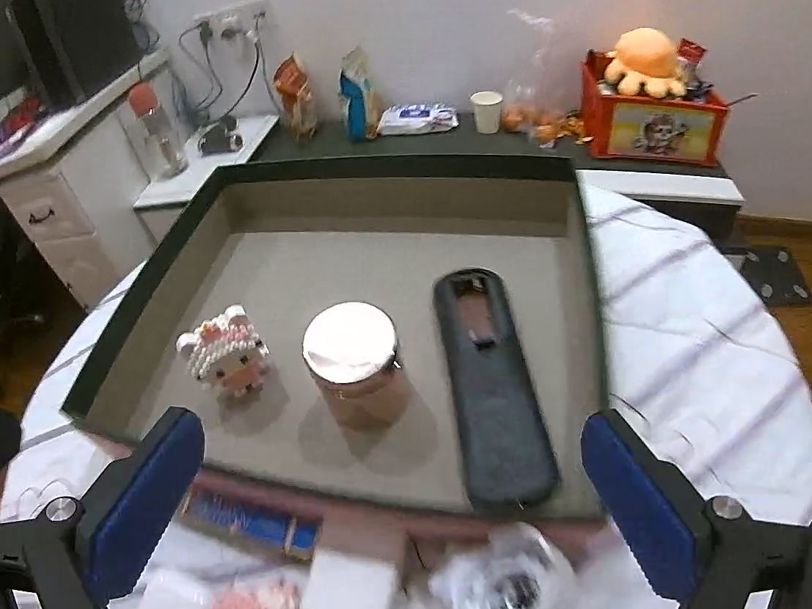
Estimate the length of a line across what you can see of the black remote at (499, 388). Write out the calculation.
Physical size ≈ 4.3 cm
Edges: (452, 402), (532, 380)
Apparent size = √((532 - 452)² + (402 - 380)²) = 83 px
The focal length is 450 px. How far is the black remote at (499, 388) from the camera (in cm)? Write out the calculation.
Depth = focal length · physical size / apparent size = 450 · 4.3 / 83 = 23.3 cm
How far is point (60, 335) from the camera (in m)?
1.382
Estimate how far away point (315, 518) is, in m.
0.192
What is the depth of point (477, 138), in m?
1.024
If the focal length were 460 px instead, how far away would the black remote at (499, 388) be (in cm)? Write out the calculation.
Depth = focal length · physical size / apparent size = 460 · 4.3 / 83 = 23.8 cm
